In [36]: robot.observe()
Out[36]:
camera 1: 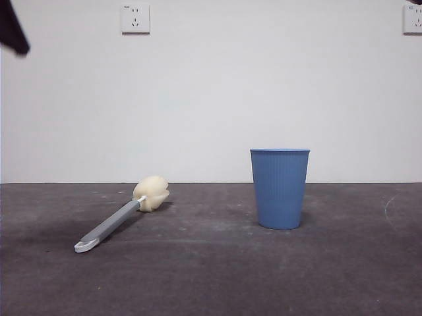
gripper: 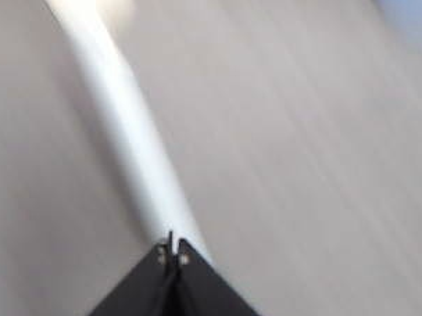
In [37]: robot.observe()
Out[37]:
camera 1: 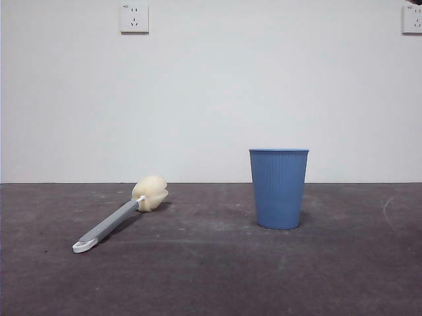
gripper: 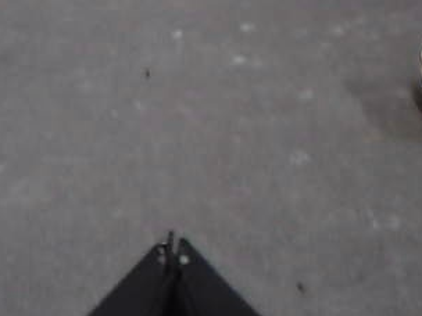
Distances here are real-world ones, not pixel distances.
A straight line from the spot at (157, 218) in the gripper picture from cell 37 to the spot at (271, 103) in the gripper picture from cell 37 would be 147 mm long.
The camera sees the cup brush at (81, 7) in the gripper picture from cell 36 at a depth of 386 mm.
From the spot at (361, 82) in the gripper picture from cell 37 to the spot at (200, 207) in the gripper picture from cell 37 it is 186 mm.
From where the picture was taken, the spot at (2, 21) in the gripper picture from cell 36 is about 403 mm away.
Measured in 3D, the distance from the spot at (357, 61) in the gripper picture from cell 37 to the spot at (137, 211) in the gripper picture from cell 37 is 240 mm.
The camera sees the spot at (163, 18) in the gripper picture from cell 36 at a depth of 416 mm.
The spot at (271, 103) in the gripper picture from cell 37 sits 450 mm from the camera.
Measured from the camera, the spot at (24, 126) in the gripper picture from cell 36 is 370 mm away.
